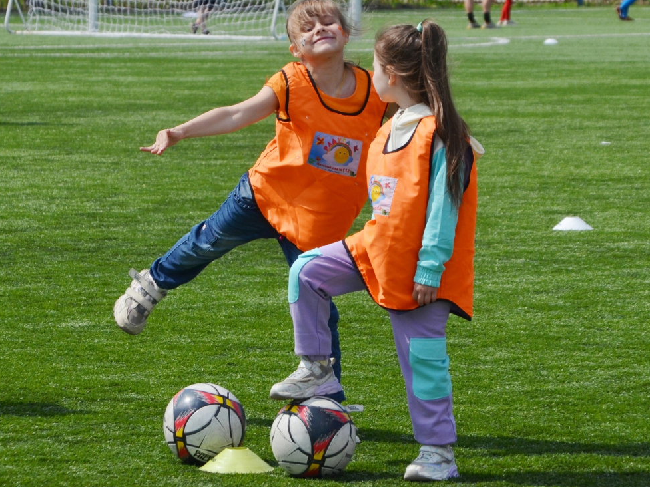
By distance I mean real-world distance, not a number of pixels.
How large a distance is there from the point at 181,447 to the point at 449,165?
120 cm

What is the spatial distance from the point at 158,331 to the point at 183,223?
429 centimetres

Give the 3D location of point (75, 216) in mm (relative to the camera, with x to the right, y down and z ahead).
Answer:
(-1578, -171, 13971)

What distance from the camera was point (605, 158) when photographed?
60.3 feet

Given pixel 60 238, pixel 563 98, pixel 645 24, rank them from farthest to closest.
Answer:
1. pixel 645 24
2. pixel 563 98
3. pixel 60 238

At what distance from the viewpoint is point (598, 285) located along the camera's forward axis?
10896 mm

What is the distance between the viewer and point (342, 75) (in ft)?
24.6

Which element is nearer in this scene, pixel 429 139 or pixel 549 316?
pixel 429 139

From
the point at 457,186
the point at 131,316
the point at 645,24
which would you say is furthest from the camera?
the point at 645,24

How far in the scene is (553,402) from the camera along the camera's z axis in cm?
770

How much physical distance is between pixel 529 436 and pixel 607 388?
101 centimetres

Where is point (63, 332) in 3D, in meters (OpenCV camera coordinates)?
(-1.09, 0.37, 9.25)

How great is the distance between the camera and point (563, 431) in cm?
713

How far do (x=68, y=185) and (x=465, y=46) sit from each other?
27280mm

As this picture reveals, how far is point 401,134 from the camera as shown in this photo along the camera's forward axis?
6.29 m

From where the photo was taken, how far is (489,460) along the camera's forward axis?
21.8ft

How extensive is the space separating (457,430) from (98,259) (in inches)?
193

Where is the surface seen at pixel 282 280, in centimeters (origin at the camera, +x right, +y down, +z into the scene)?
(-21, 19, 1117)

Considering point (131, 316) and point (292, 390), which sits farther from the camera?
point (131, 316)

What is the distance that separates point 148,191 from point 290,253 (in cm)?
807

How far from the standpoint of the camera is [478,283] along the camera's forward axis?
36.3 ft

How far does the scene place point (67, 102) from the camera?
25.7 meters

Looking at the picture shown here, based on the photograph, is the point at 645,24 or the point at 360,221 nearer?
the point at 360,221
